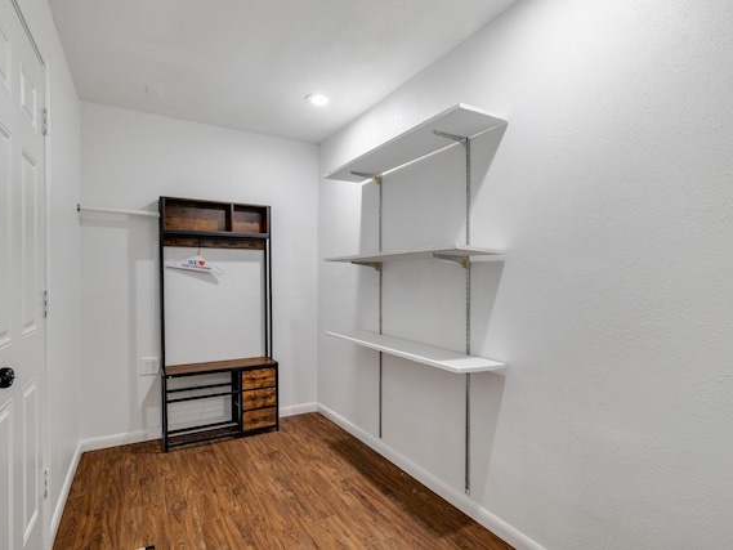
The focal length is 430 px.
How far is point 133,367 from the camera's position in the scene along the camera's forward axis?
10.8 feet

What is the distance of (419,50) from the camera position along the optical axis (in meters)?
2.43

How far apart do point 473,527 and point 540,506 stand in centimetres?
44

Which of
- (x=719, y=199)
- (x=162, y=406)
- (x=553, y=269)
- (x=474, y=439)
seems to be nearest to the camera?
(x=719, y=199)

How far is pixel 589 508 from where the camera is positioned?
166 centimetres

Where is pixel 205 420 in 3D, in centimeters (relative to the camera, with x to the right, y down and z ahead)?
(-133, 120, 354)

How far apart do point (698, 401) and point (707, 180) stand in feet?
2.29

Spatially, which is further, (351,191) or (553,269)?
(351,191)

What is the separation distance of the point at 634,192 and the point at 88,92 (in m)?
3.39

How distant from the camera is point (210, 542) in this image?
2067 millimetres

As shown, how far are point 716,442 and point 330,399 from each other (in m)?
2.93

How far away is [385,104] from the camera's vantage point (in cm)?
303

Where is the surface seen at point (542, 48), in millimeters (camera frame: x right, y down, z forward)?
(780, -1002, 1881)

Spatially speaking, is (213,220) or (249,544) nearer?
(249,544)

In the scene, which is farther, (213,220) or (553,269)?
(213,220)

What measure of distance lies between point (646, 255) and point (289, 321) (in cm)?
299

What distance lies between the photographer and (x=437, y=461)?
2.50 meters

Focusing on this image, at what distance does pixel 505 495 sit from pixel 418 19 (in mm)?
2373

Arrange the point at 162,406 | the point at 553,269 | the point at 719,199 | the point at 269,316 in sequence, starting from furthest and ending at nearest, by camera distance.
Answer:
the point at 269,316 > the point at 162,406 > the point at 553,269 > the point at 719,199

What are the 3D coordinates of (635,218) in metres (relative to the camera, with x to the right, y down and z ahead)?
(0.97, -0.20, 1.52)

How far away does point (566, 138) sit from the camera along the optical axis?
1.78 m

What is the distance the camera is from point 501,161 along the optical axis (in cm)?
208

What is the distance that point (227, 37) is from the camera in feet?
7.65
